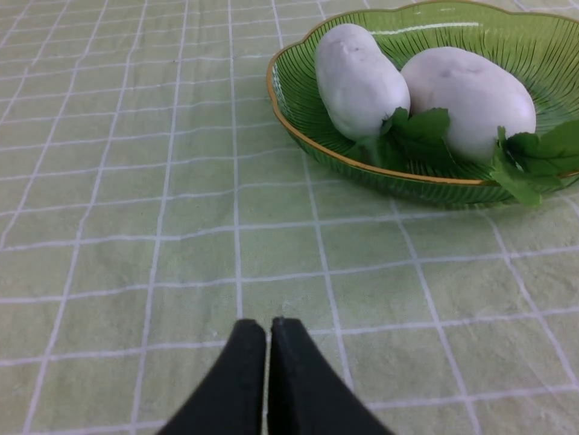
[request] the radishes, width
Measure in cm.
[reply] 4.9 cm
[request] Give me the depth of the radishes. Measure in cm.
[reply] 34.1 cm
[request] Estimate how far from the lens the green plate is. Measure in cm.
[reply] 40.1 cm
